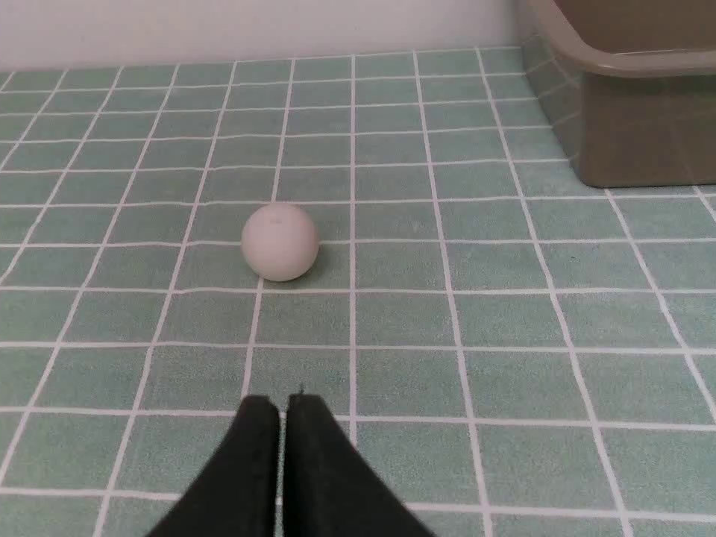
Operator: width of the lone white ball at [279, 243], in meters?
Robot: 0.047 m
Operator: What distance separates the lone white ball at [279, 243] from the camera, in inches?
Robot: 15.9 in
